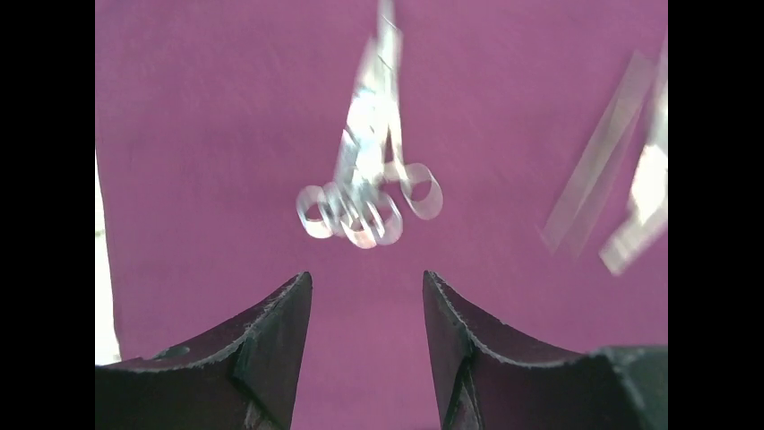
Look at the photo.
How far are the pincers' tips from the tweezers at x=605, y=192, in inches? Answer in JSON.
{"value_in": 7}
